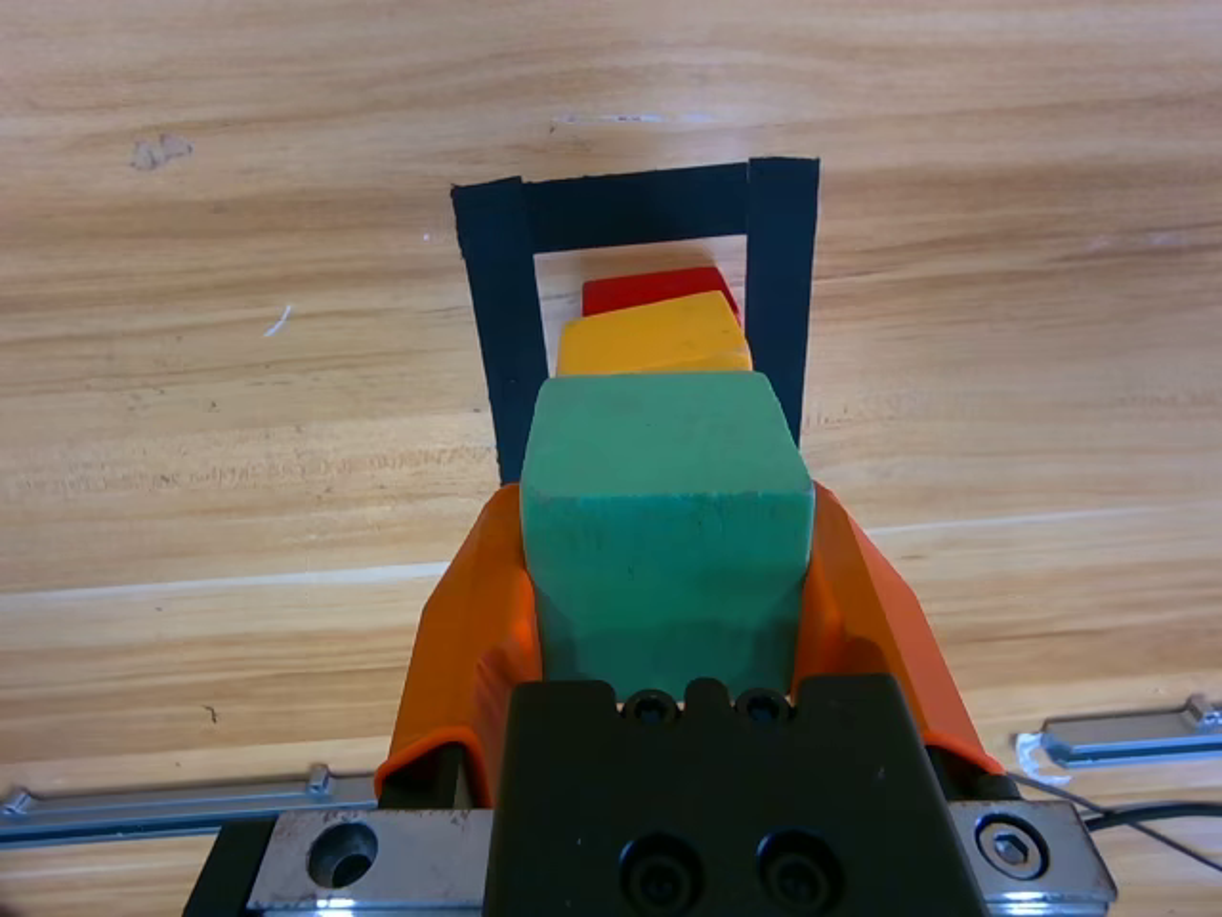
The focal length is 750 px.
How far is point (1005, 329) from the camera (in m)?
0.236
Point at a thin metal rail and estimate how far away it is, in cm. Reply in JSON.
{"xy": [153, 801], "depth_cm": 33.0}
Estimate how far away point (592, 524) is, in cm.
10.5
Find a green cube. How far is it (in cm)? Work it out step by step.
Location: (661, 514)
Edge pixels: (525, 539), (813, 530)
Apparent span = sqrt((813 - 525)^2 + (539 - 530)^2) = 288 px
Physical span ≈ 4.1 cm
Distance = focal length * physical span / apparent span = 750 * 4.1 / 288 = 10.7 cm
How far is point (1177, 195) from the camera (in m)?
0.216
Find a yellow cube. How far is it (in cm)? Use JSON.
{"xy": [650, 342], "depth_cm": 16.6}
